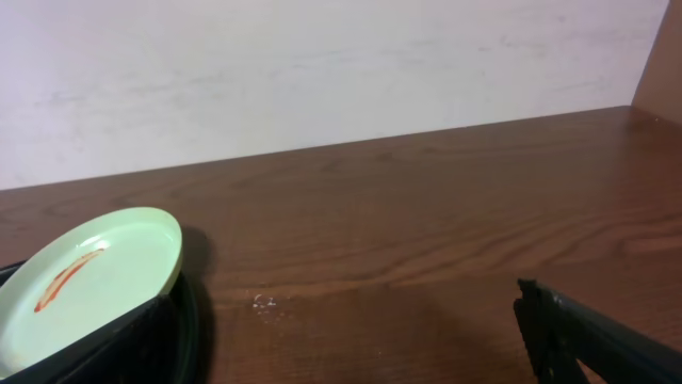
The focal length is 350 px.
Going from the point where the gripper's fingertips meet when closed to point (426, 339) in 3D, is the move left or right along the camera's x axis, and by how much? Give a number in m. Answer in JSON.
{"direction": "right", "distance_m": 0.070}

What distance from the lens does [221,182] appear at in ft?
1.784

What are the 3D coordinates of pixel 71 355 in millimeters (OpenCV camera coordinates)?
(-52, 32, 66)

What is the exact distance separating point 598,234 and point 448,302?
18.1 cm

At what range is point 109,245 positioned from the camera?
1.250 feet

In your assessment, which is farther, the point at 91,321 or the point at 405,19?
the point at 405,19

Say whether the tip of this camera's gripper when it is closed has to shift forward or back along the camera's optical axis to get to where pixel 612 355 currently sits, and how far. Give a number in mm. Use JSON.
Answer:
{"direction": "back", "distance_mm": 36}

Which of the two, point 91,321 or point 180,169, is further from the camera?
point 180,169

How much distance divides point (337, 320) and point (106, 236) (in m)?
0.283

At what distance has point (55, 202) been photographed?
1.825ft

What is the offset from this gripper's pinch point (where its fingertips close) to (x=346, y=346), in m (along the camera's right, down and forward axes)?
(0.007, 0.088, 0.178)

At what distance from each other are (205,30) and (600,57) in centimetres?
62.6

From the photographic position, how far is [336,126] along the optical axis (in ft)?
1.958

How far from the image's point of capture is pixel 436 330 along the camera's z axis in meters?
0.275

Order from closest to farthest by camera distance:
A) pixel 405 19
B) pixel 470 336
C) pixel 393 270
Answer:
pixel 470 336 → pixel 393 270 → pixel 405 19

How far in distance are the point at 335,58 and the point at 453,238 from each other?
0.334 meters

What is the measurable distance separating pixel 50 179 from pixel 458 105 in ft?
2.431

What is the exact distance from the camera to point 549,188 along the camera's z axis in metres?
0.420

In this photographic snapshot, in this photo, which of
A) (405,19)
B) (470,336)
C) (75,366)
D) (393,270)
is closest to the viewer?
(75,366)

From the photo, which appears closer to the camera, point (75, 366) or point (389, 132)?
point (75, 366)

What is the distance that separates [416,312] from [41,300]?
0.361 meters

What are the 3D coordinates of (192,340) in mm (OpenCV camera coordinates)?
(-122, 126, 289)

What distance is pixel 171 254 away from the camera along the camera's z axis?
1.129 feet

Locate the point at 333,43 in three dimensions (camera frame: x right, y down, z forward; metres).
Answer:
(-0.007, -0.225, 0.527)

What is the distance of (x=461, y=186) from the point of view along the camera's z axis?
1.473 feet

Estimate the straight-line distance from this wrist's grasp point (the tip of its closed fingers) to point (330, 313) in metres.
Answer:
0.220

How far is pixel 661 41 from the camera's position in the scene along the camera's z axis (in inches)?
21.21
